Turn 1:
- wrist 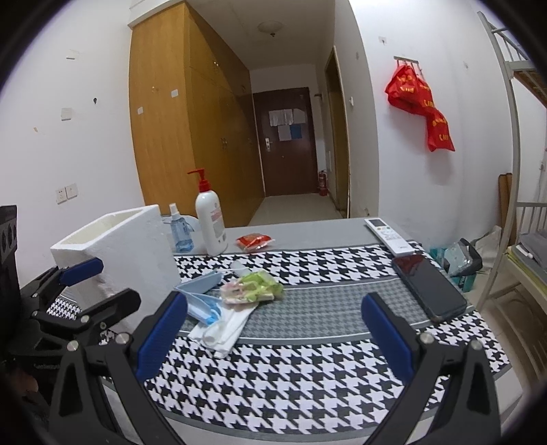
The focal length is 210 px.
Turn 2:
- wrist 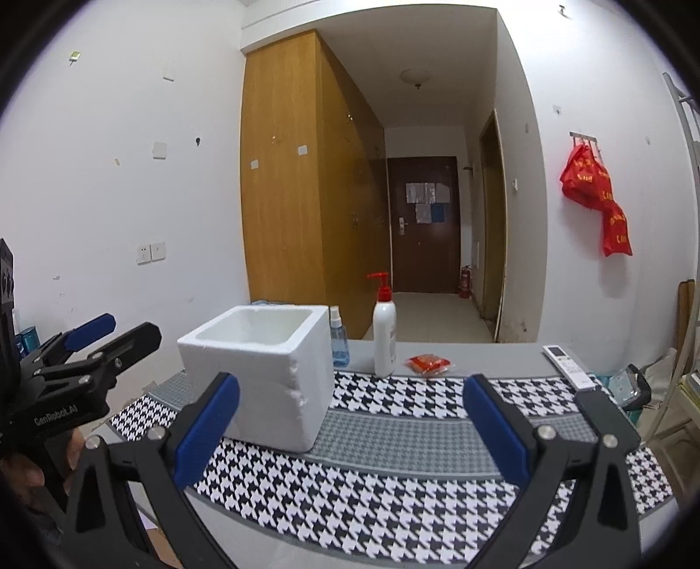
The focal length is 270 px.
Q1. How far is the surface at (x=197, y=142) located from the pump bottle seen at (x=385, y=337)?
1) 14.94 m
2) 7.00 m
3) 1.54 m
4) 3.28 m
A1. 3

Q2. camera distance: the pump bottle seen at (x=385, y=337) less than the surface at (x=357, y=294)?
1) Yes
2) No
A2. 1

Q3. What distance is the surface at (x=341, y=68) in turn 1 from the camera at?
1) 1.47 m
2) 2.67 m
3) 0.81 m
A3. 1

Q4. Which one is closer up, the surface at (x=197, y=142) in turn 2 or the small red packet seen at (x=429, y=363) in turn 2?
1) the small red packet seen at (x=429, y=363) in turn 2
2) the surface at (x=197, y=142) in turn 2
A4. 1

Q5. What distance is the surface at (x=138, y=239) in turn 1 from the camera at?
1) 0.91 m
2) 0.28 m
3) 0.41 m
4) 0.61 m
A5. 2

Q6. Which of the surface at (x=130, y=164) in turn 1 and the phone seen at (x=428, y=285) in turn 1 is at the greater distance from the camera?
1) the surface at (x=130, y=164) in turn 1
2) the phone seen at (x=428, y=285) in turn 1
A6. 1

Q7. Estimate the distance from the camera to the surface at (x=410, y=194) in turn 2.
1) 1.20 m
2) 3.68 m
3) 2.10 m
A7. 2

